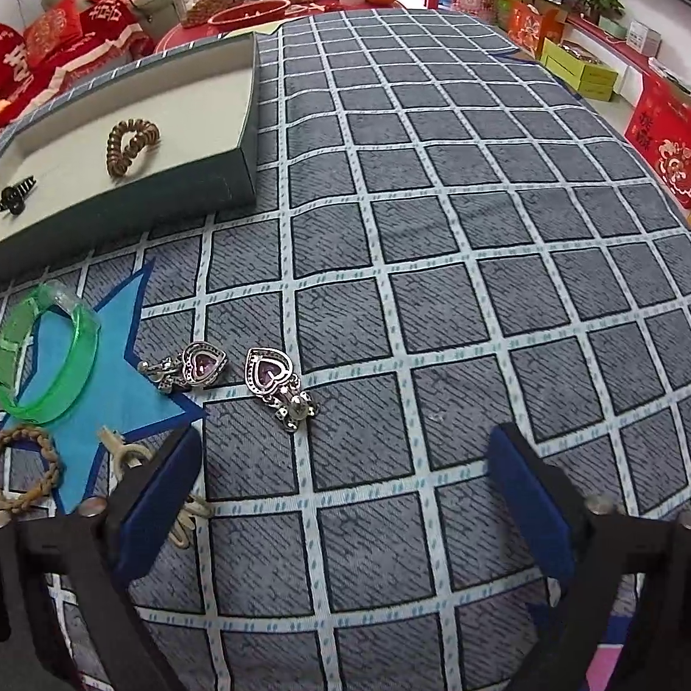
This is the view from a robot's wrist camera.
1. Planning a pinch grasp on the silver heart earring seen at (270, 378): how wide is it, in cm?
Around 1.6 centimeters
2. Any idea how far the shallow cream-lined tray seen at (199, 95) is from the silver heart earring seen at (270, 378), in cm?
Around 26.2 centimeters
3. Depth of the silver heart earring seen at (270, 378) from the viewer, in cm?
Around 13.4 centimeters
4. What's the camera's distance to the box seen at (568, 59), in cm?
Around 117.0 centimeters
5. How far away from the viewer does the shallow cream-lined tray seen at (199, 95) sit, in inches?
Around 10.0 inches
